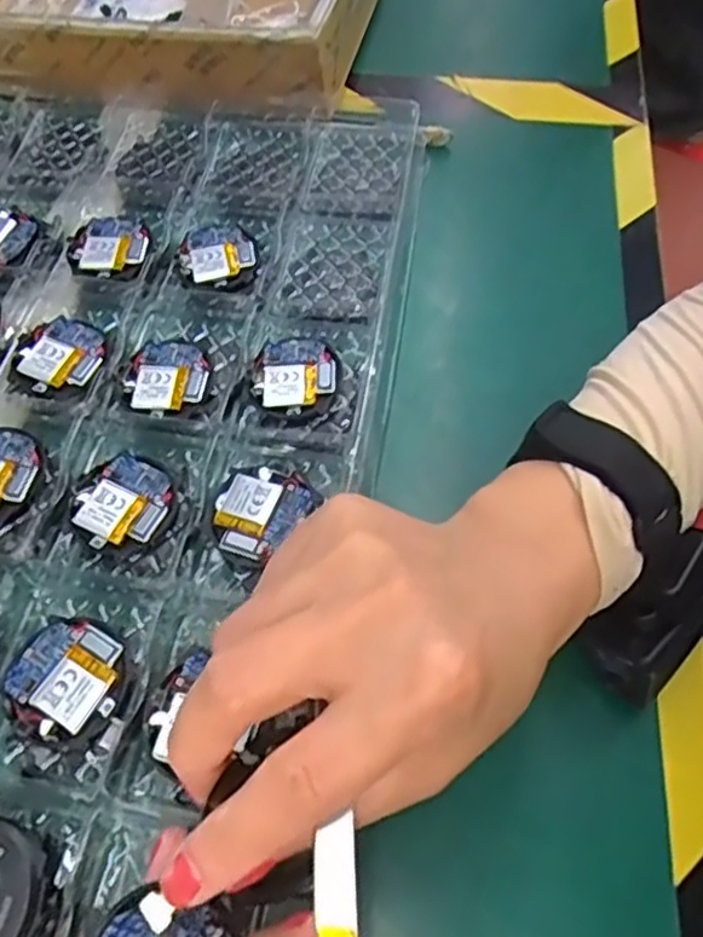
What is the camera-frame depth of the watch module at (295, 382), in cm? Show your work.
Edge pixels: (250, 377), (340, 377)
True size parallel to the image plane ~ 4.0 cm
Size in the image = 340 - 250 = 90 px
Focal length ~ 760 px
Depth = focal length * true size / size in the image = 760 * 4.0 / 90 = 33.8 cm
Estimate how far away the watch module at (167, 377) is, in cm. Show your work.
Edge pixels: (123, 377), (211, 377)
True size parallel to the image plane ~ 4.0 cm
Size in the image = 211 - 123 = 88 px
Depth = focal length * true size / size in the image = 760 * 4.0 / 88 = 34.5 cm
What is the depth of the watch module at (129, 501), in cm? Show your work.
Edge pixels: (71, 503), (176, 503)
True size parallel to the image plane ~ 4.3 cm
Size in the image = 176 - 71 = 105 px
Depth = focal length * true size / size in the image = 760 * 4.3 / 105 = 31.1 cm
